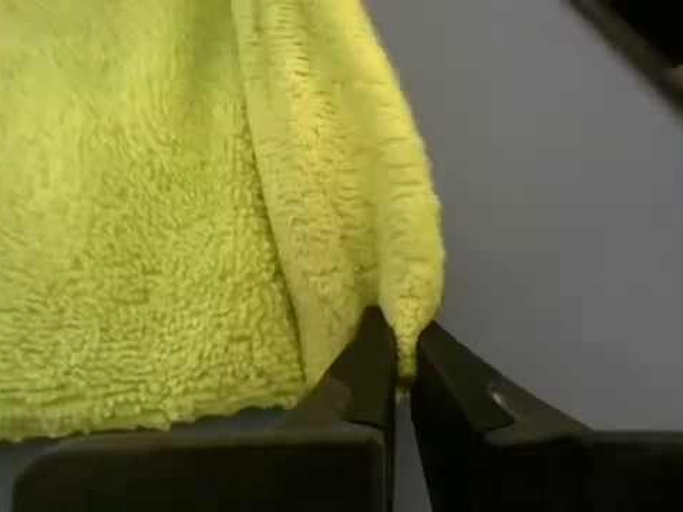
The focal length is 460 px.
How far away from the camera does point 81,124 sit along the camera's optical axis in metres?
0.13

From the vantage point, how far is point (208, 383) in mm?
117

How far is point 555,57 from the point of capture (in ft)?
0.56

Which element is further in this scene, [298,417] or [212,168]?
[212,168]

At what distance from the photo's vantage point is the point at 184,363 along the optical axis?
0.12 metres

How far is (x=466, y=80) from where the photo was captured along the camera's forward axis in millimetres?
157

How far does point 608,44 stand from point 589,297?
0.11 metres

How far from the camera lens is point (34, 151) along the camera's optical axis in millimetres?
127

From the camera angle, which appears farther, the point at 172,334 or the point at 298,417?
the point at 172,334

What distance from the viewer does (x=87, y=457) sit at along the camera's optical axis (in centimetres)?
3.6

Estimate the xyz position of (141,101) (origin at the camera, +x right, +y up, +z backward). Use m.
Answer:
(-0.058, 0.045, -0.136)

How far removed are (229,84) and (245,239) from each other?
0.05 m

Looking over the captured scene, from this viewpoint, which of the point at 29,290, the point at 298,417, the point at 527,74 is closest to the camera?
the point at 298,417

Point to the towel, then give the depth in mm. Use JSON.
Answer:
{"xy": [400, 316], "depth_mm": 99}

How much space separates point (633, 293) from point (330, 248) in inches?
4.06

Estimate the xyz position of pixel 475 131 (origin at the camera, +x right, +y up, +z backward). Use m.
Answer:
(0.045, 0.041, -0.152)

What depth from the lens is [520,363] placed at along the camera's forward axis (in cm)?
13.2

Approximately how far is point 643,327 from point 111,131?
173mm
